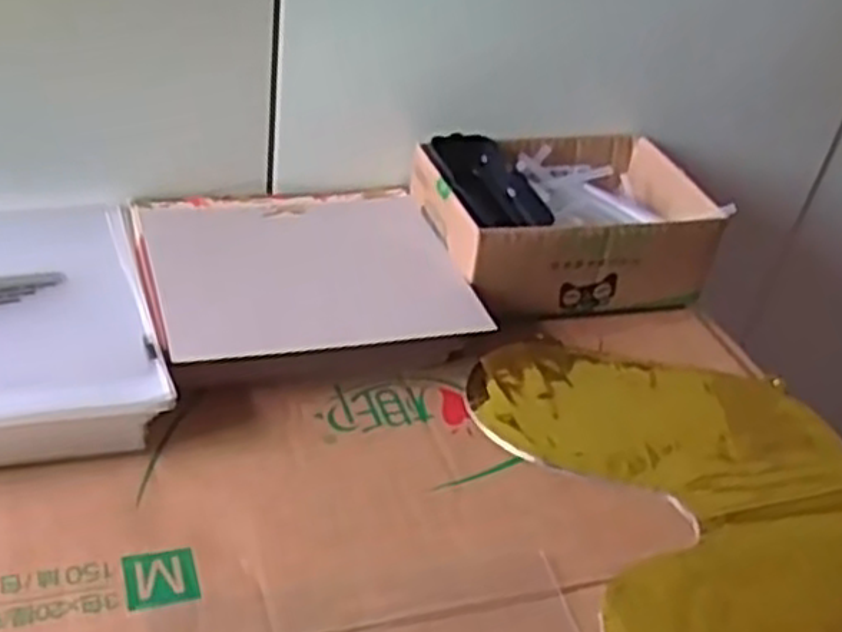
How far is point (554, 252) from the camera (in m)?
0.642
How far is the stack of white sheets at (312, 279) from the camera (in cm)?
61.4
